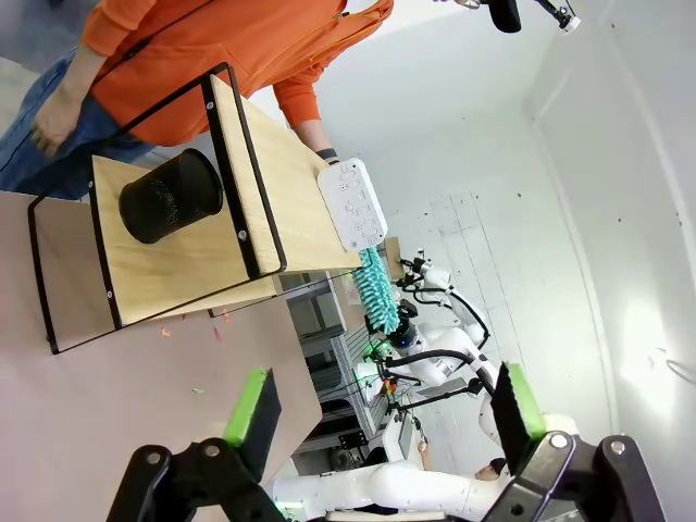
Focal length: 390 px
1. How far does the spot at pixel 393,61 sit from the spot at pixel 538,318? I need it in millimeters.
2614
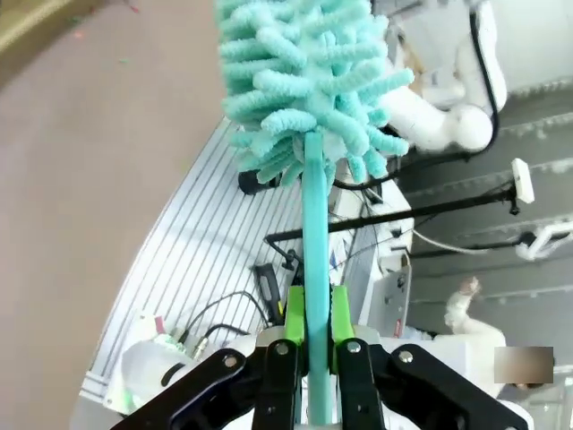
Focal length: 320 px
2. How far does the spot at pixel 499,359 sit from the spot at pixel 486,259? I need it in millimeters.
1261
